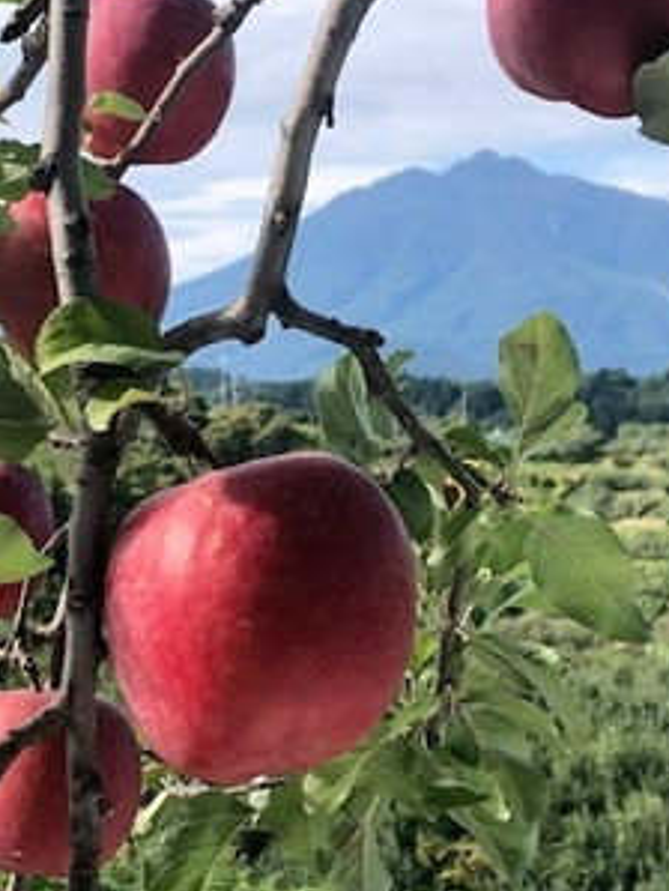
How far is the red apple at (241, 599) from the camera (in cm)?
43.1
